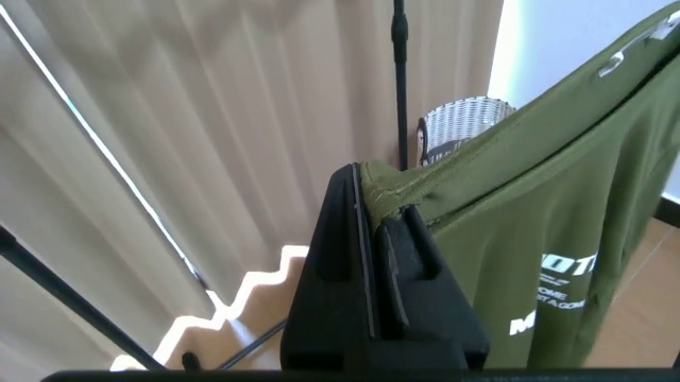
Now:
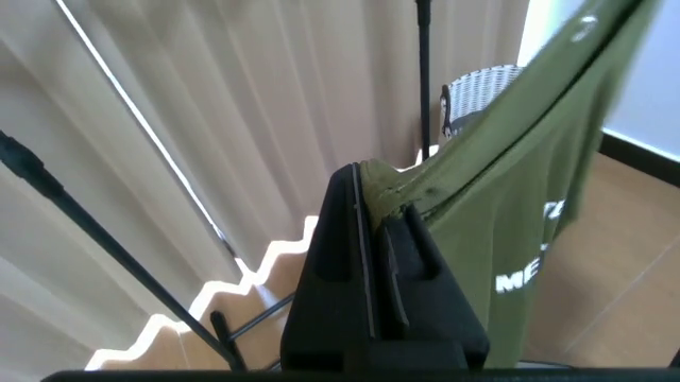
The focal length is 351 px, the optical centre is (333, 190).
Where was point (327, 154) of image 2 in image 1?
[303, 181]
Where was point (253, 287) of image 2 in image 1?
[227, 321]
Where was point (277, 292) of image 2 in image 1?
[254, 327]
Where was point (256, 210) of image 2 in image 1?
[230, 242]
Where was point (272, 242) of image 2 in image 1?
[247, 273]
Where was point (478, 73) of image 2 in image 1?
[452, 105]
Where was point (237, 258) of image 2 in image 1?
[209, 291]
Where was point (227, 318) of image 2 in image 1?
[201, 360]
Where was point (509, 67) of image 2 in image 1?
[481, 98]
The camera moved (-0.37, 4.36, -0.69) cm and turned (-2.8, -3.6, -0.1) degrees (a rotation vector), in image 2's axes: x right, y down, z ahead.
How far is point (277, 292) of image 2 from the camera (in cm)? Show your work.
Same point in image 1: (254, 327)
Lens distortion: small
With the camera's turn undone = (254, 327) rotated by (2.8, 3.6, 0.1) degrees = (278, 306)
Shift in y = 306 - 292 = 14 px
Pixels from centre = 306 - 190 = 116 px
Depth = (focal length * move down - pixels from centre * move ahead) / shift = (351 * 4.36 - 116 * (-0.69)) / 14 = (1530.36 - (-80.04)) / 14 = 1610.4 / 14 = 115.0 cm
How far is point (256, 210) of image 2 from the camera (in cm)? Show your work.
Same point in image 1: (230, 242)
Lens distortion: small
With the camera's turn undone = (230, 242) rotated by (2.8, 3.6, 0.1) degrees = (254, 224)
Shift in y = 224 - 210 = 14 px
Pixels from centre = 224 - 190 = 34 px
Depth = (focal length * move down - pixels from centre * move ahead) / shift = (351 * 4.36 - 34 * (-0.69)) / 14 = (1530.36 - (-23.46)) / 14 = 1553.82 / 14 = 111.0 cm
